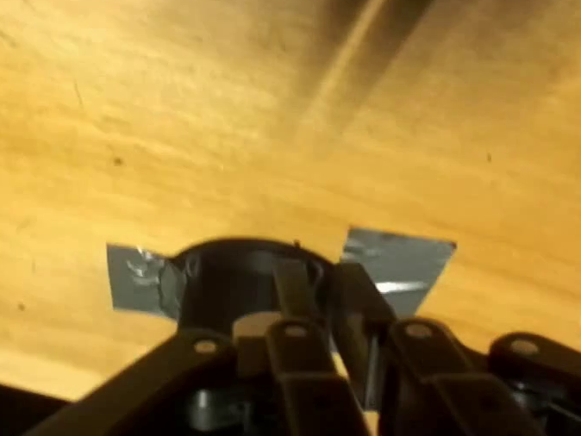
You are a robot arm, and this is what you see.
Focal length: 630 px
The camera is 6.9 inches above the tabletop.
